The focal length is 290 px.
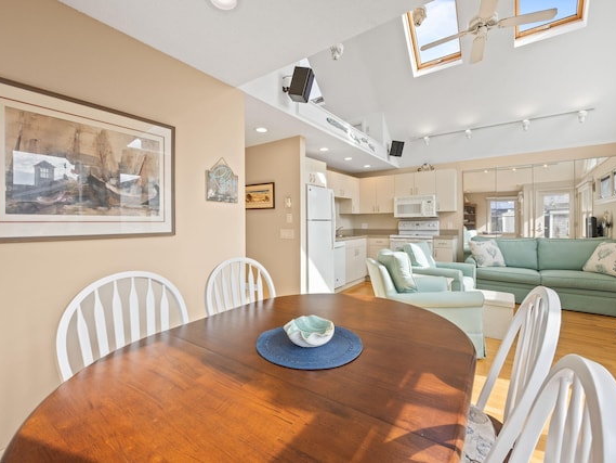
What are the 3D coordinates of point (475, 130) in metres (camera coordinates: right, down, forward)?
(2.71, -1.63, 4.71)

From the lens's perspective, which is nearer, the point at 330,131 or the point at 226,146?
the point at 226,146

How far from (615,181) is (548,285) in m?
1.80

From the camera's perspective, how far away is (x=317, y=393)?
74cm

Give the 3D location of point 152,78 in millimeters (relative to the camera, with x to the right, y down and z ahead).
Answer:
(-1046, -1021, 1877)

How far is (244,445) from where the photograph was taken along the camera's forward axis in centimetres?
56

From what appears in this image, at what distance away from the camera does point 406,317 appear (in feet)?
4.46

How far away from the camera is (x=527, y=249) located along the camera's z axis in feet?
14.3

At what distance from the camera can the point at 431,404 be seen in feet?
2.30

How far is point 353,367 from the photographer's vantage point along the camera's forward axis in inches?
34.5

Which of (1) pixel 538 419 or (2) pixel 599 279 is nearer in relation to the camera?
(1) pixel 538 419

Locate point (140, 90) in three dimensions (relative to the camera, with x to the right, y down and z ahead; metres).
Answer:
(-1.09, -0.91, 1.82)

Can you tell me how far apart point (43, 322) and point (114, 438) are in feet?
4.28

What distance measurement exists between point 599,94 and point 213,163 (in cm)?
486

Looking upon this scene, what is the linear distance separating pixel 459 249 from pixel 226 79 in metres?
4.73

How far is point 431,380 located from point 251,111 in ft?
8.88

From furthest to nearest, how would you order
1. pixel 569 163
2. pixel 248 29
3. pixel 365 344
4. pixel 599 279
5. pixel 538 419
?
pixel 569 163, pixel 599 279, pixel 248 29, pixel 365 344, pixel 538 419

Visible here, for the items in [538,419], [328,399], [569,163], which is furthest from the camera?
[569,163]

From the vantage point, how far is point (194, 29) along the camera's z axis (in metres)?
1.69

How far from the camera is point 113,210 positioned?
1687mm

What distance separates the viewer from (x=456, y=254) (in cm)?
516

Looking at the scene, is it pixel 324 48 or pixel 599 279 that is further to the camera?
pixel 599 279

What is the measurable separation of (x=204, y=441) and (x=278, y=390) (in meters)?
0.22
